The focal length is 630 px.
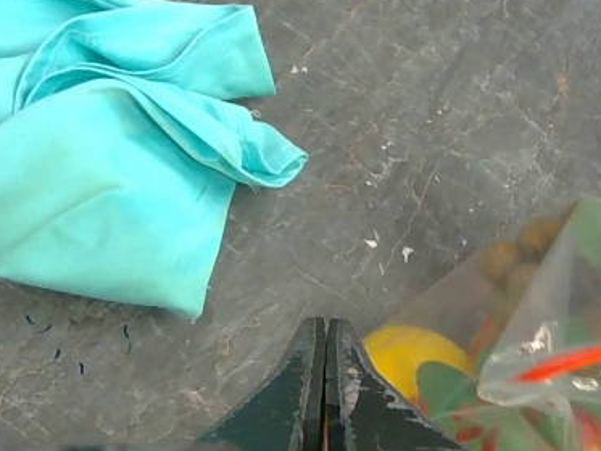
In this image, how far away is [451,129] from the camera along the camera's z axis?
0.453 meters

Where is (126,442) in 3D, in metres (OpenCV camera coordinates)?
(-0.085, 0.106, 0.308)

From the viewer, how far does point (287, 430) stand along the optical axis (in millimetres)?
82

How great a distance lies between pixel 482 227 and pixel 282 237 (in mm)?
146

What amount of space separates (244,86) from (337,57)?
3.69 inches

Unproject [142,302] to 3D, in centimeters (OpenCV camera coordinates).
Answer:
(-7.6, 3.7, 30.9)

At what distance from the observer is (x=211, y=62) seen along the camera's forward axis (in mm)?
363

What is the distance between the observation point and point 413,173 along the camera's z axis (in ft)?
1.399

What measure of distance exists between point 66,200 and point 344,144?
188mm

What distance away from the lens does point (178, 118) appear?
1.018 feet

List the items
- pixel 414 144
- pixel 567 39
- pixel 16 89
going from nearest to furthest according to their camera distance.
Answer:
pixel 16 89
pixel 414 144
pixel 567 39

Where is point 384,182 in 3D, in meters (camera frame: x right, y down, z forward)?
(0.056, -0.028, 0.416)

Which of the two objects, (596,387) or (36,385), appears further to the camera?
(36,385)

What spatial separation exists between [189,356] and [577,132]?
357 mm

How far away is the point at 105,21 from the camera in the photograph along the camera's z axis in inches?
12.95

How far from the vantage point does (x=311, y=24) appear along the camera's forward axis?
0.446 m

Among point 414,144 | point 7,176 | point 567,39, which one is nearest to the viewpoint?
point 7,176

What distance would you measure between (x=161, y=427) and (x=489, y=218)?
25.7 cm

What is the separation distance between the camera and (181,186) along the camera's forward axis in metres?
0.331

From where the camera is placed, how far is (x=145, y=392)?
0.319 m

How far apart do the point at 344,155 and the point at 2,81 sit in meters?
0.204

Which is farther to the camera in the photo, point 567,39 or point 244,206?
point 567,39
